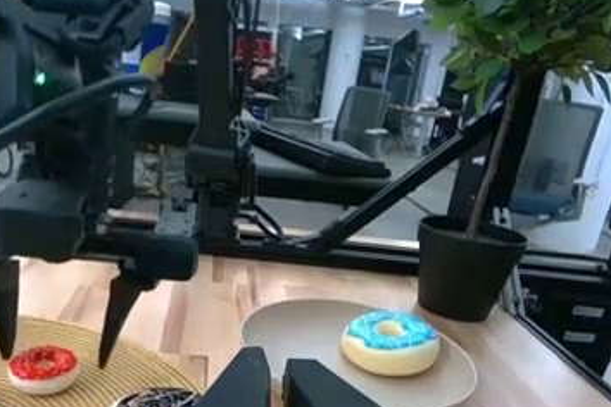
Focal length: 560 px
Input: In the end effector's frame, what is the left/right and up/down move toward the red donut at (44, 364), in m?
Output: The in-plane displacement from the gripper axis to the red donut at (44, 364) amounts to 0.157 m left and 0.158 m down.
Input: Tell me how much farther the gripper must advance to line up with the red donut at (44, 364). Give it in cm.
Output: Estimated 29.0 cm.
